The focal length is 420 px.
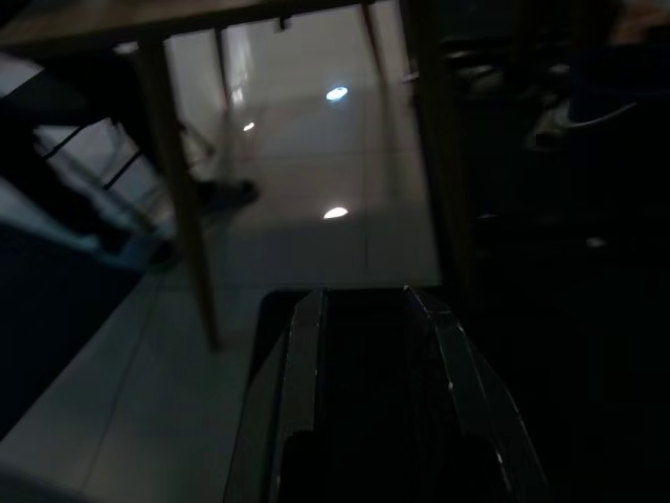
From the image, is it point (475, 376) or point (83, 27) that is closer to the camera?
point (475, 376)

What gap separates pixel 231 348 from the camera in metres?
0.95

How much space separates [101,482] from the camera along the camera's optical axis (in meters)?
0.81

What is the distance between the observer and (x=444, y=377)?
2.94 inches

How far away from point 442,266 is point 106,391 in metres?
0.83

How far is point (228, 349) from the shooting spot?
3.120 ft

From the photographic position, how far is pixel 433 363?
81 mm

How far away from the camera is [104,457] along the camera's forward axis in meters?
0.84

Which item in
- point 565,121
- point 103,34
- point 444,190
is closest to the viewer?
point 103,34

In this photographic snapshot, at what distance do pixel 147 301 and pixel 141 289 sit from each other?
0.04m

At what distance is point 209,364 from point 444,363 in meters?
0.94

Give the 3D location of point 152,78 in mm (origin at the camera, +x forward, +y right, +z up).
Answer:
(611, -271, 259)

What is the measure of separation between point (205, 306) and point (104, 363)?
0.32 m

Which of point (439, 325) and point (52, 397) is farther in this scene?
point (52, 397)

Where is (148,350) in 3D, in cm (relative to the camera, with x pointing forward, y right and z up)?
(97.8, -44.2, -23.0)

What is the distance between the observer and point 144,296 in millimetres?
1080

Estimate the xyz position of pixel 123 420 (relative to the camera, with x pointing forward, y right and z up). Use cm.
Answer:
(88.3, -45.5, -35.9)

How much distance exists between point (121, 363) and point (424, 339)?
1046 mm

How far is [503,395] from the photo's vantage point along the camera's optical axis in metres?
0.07

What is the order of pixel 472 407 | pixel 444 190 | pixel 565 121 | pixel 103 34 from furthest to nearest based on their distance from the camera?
pixel 565 121
pixel 444 190
pixel 103 34
pixel 472 407

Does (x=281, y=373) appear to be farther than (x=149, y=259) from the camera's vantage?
No

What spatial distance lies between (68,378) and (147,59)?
2.474 feet

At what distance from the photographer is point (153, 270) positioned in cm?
111.7
